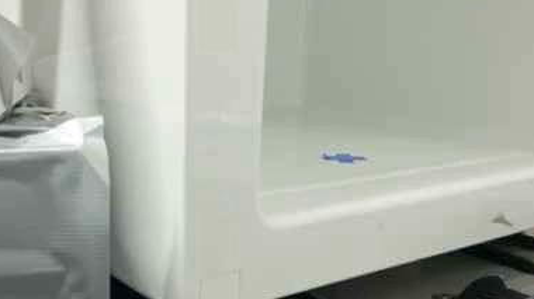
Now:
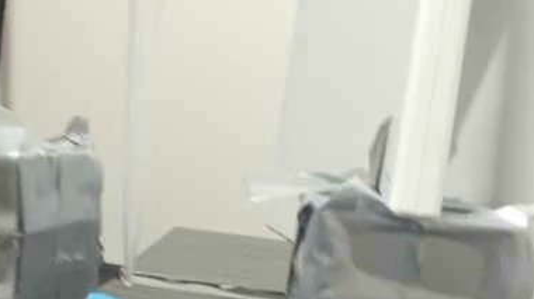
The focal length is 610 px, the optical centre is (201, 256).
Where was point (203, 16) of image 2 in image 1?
out of view
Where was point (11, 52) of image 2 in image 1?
out of view
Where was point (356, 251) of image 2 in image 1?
out of view
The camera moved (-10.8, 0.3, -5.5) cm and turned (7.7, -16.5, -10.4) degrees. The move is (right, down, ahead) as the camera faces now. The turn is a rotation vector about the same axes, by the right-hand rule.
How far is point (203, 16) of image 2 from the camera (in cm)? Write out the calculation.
In image 1: out of view, so can't triangulate
Estimated depth: about 109.7 cm
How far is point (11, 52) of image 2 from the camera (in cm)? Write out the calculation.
In image 1: out of view, so can't triangulate
Estimated depth: about 123.4 cm
